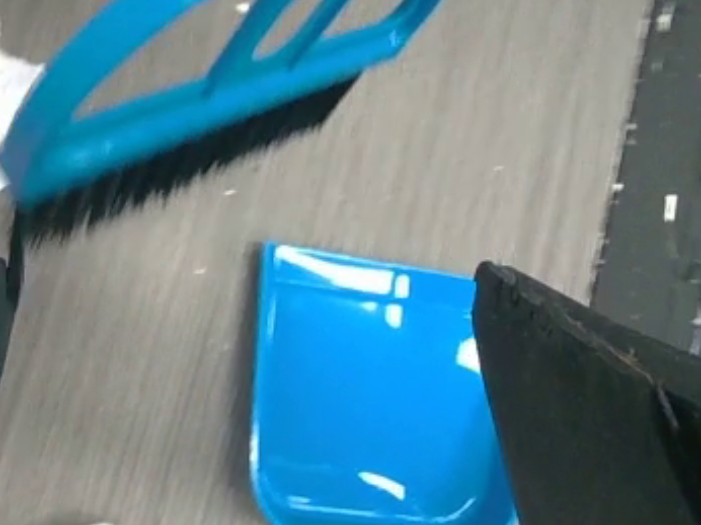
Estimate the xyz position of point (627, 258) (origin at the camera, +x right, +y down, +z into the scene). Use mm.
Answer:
(127, -3, 386)

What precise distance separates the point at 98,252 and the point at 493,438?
18.5 centimetres

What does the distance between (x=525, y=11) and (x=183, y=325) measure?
215 mm

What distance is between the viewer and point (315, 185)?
33.8 centimetres

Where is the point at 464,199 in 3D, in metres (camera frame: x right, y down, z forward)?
(0.050, -0.028, 0.360)

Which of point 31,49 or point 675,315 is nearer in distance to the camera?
point 31,49

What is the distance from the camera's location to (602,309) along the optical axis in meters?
0.381

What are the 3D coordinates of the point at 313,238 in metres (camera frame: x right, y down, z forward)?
(-0.016, -0.011, 0.336)

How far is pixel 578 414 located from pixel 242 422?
0.232 m

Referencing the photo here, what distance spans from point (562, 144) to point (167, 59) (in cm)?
18.5

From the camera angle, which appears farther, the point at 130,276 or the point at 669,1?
the point at 669,1

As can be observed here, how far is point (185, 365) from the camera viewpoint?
0.317 meters

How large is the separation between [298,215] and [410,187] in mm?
52

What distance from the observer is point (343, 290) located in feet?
1.102

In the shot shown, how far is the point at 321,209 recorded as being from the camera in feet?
1.109

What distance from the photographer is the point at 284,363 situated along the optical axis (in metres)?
0.326

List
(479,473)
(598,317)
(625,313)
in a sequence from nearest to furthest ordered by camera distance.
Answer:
1. (598,317)
2. (479,473)
3. (625,313)

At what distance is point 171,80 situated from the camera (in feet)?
1.045

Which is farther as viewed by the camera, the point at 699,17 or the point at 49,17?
the point at 699,17

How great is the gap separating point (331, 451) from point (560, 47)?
0.213 metres

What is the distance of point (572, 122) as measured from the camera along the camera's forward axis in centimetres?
38.0

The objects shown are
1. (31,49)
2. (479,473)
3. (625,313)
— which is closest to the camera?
(31,49)

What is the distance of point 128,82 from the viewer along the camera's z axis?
1.026 feet
